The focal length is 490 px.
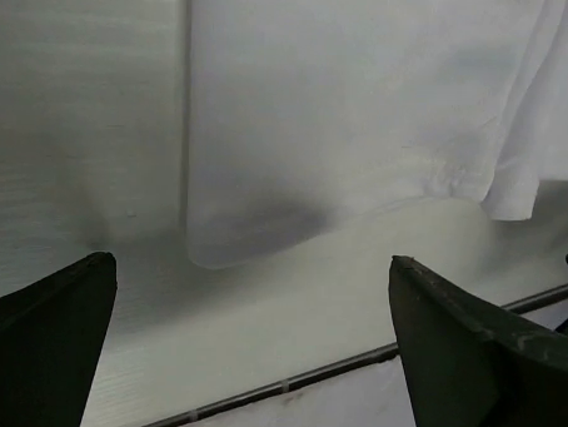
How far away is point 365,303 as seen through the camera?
250 millimetres

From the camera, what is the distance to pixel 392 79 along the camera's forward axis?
15.6 cm

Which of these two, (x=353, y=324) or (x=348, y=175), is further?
(x=353, y=324)

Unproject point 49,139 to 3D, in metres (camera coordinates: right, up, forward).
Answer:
(-0.057, 0.018, 0.117)

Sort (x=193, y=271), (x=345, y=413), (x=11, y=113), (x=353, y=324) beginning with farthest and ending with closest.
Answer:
(x=345, y=413) > (x=353, y=324) > (x=193, y=271) > (x=11, y=113)

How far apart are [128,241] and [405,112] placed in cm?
10.2

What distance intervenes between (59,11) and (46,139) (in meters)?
0.031

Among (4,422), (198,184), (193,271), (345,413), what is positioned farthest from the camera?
(345,413)

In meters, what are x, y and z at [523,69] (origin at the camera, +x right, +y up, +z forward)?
(0.089, 0.054, 0.185)

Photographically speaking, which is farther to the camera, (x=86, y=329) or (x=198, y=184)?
(x=198, y=184)

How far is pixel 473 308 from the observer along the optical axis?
0.329 feet

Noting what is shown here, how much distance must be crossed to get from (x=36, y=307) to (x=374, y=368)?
24.6 centimetres

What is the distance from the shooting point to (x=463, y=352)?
92 mm

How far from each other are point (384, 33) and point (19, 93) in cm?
9.9

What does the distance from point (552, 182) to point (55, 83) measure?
241 mm

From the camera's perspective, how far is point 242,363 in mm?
232

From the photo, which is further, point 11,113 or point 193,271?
point 193,271

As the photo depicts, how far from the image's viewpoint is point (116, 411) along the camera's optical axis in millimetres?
209

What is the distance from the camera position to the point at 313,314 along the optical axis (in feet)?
0.763

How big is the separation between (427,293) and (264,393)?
0.569 ft

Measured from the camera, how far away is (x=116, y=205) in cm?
13.9

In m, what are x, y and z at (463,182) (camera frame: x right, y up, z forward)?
(0.078, 0.014, 0.216)

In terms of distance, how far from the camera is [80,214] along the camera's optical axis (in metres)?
0.135
